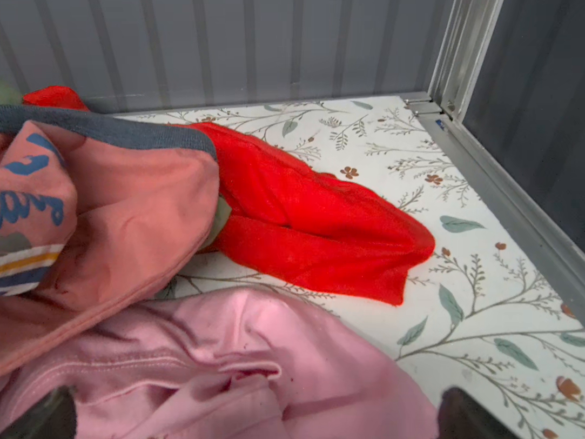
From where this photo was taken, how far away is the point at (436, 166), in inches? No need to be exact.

14 inches

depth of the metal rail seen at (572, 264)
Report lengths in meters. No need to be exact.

0.30 meters

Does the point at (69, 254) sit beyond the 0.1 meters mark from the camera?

yep

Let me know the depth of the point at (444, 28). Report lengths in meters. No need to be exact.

0.46 meters

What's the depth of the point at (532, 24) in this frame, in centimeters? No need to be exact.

37 centimeters

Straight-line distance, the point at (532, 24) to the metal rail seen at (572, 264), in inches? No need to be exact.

9 inches

